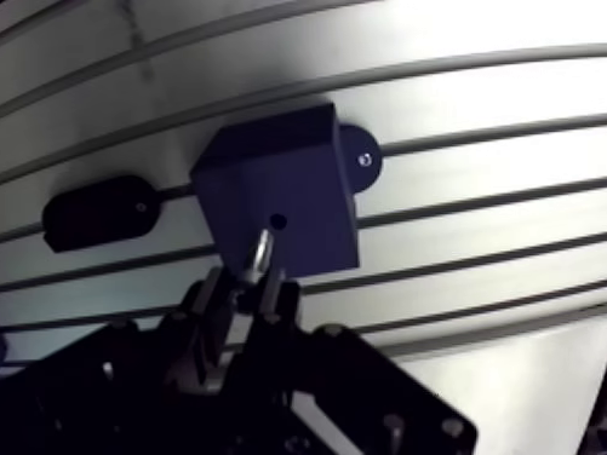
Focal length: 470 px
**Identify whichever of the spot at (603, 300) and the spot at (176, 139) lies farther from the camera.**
the spot at (603, 300)

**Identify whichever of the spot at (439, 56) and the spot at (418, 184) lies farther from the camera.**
the spot at (418, 184)

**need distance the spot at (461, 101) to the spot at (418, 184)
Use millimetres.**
63 mm

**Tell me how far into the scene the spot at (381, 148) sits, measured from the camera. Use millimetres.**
298 mm

